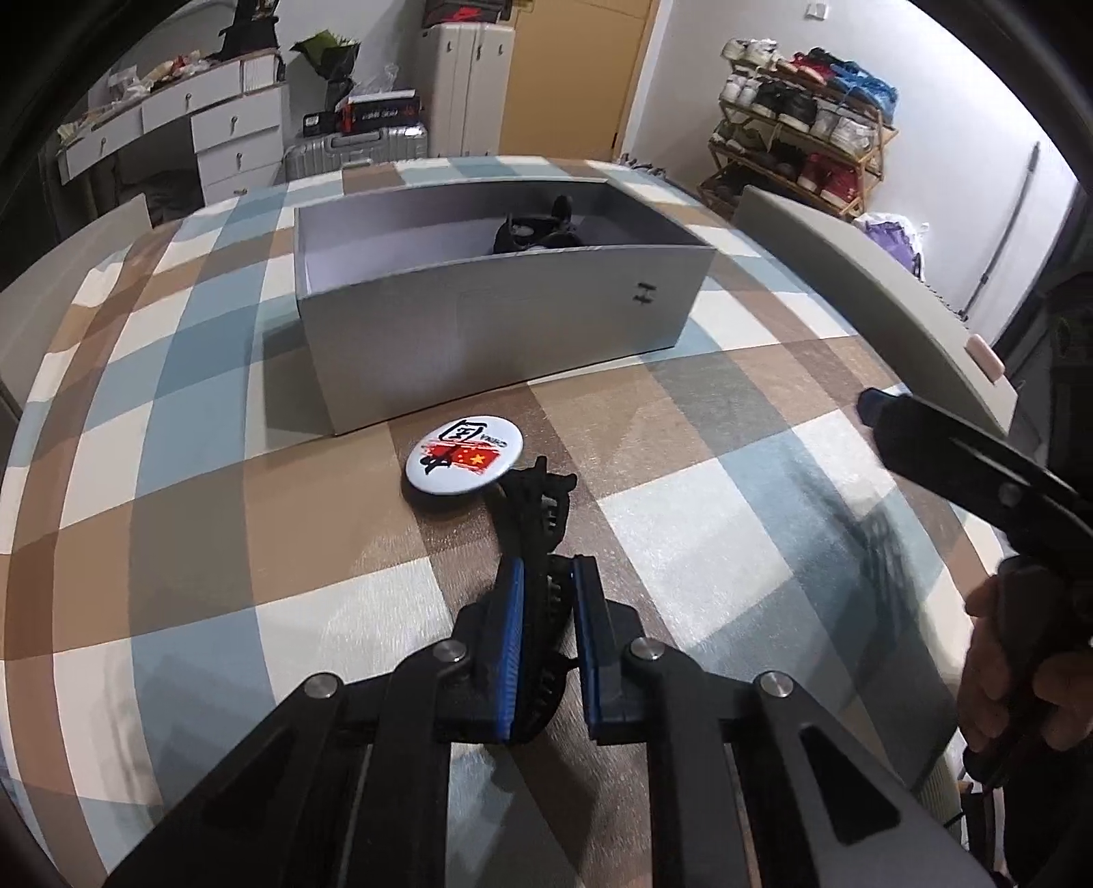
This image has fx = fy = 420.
Query: Would the robot find the round pin badge too wide for its fingers, which open to 10 centimetres? Yes or no?
Result: No
Query: Moving the shoe rack seen at (723, 152) toward the round pin badge: is that a move to the left or to the right in this view?
Result: Left
Query: If the gripper picked up the round pin badge, would it bring it closer to the camera or farther from the camera to place it at the shoe rack seen at (723, 152)?
Result: Farther
Query: In the image, is the round pin badge up or down from the shoe rack seen at (723, 152)?
Result: Down
